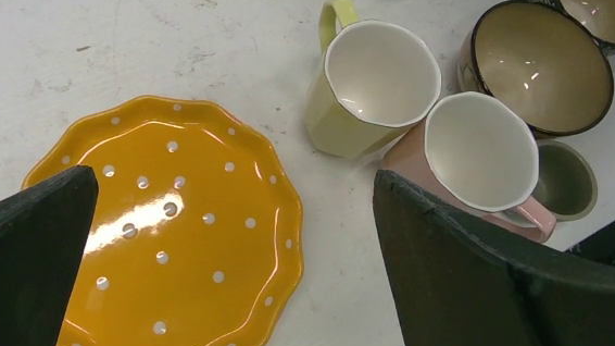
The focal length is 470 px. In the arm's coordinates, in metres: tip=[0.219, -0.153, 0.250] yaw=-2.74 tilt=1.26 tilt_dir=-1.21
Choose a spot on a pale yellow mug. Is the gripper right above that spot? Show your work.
Pale yellow mug: pixel (375, 90)
Where the gripper would land: (206, 246)
Offset right in the image ≈ 0.119 m
Offset up in the image ≈ 0.111 m
Image right, in the arm's axes = (cos(yaw), sin(yaw)) = (cos(-2.74), sin(-2.74)) = (-0.920, -0.391)
Image up, in the arm's axes = (-sin(yaw), cos(yaw)) = (0.391, -0.920)
Move = offset right * image right + offset up * image up = 0.119 * (-0.920, -0.391) + 0.111 * (0.391, -0.920) = (-0.066, -0.149) m
Goal = tip + move = (0.219, -0.153) + (-0.066, -0.149) = (0.153, -0.302) m
Distance to move = sqrt((-0.066)^2 + (-0.149)^2) = 0.163 m
Lined up (within 0.02 m)? 0.163 >= 0.02, so no
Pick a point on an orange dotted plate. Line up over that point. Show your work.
Orange dotted plate: pixel (192, 264)
Where the gripper would land: (206, 246)
Offset right in the image ≈ -0.009 m
Offset up in the image ≈ -0.013 m
Image right, in the arm's axes = (cos(yaw), sin(yaw)) = (cos(-2.74), sin(-2.74)) = (-0.920, -0.391)
Image up, in the arm's axes = (-sin(yaw), cos(yaw)) = (0.391, -0.920)
Move = offset right * image right + offset up * image up = -0.009 * (-0.920, -0.391) + (-0.013) * (0.391, -0.920) = (0.003, 0.015) m
Goal = tip + move = (0.219, -0.153) + (0.003, 0.015) = (0.222, -0.138) m
Distance to move = sqrt(0.003^2 + 0.015^2) = 0.015 m
Lined up to begin with (within 0.02 m)? 0.015 < 0.02, so yes
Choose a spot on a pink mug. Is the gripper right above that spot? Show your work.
Pink mug: pixel (464, 155)
Where the gripper would land: (206, 246)
Offset right in the image ≈ 0.185 m
Offset up in the image ≈ 0.066 m
Image right, in the arm's axes = (cos(yaw), sin(yaw)) = (cos(-2.74), sin(-2.74)) = (-0.920, -0.391)
Image up, in the arm's axes = (-sin(yaw), cos(yaw)) = (0.391, -0.920)
Move = offset right * image right + offset up * image up = 0.185 * (-0.920, -0.391) + 0.066 * (0.391, -0.920) = (-0.144, -0.133) m
Goal = tip + move = (0.219, -0.153) + (-0.144, -0.133) = (0.075, -0.286) m
Distance to move = sqrt((-0.144)^2 + (-0.133)^2) = 0.196 m
Lined up (within 0.02 m)? 0.196 >= 0.02, so no
